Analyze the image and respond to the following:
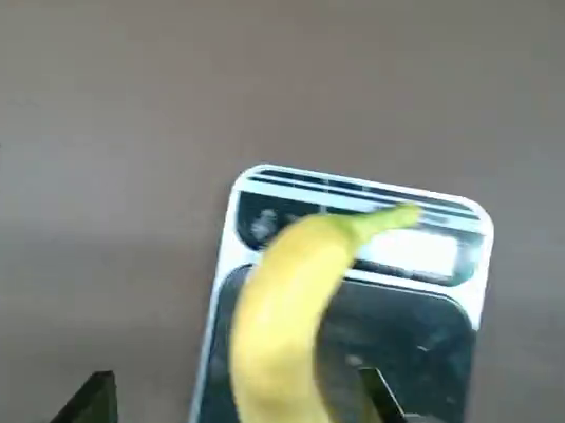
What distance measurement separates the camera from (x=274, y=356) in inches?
6.83

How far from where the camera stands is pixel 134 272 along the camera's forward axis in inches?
10.24

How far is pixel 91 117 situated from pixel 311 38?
0.514ft

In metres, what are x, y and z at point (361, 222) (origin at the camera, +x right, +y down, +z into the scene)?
(0.039, 0.005, 0.207)

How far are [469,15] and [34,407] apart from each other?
0.38 metres

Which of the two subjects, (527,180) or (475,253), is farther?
(527,180)

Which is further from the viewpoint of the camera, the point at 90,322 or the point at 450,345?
the point at 90,322

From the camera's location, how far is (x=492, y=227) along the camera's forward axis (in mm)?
255

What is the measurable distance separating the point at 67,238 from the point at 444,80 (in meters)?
0.27

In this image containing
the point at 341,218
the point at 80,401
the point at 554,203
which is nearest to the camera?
the point at 80,401

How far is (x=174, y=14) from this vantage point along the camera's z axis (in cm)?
28.0

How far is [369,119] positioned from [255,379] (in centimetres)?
17.4

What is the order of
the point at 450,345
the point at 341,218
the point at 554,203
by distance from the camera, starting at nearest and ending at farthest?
the point at 341,218 → the point at 450,345 → the point at 554,203

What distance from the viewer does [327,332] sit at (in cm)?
23.5

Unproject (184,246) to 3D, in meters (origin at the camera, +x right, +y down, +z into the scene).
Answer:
(-0.064, 0.023, 0.261)

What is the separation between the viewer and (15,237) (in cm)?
26.7

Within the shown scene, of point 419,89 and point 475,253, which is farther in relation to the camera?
point 419,89

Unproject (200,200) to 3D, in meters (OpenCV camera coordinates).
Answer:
(-0.054, -0.007, 0.264)

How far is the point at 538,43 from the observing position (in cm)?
26.7

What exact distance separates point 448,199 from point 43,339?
0.27 meters

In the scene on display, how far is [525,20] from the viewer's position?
26.9 cm

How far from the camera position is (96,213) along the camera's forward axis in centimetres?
26.6

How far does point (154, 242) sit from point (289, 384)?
0.14 metres
